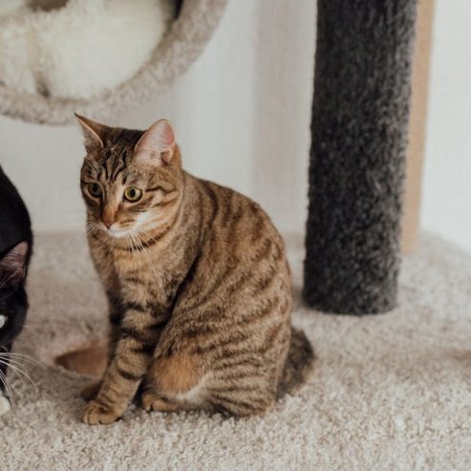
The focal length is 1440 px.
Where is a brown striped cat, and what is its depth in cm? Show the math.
Position in the image: (184, 283)
Edge pixels: (117, 128), (240, 416)
Size in the image = √((240 − 117)² + (416 − 128)²) = 313 px
True size ≈ 30.8 cm
Depth = focal length × true size ÷ size in the image = 1440 × 30.8 ÷ 313 = 141.7 cm
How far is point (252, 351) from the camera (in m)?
1.414
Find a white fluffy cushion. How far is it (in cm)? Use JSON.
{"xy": [61, 28], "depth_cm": 160.8}
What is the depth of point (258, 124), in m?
1.967
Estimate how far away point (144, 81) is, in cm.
161.4
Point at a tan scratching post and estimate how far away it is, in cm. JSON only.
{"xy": [418, 99], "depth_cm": 177.3}
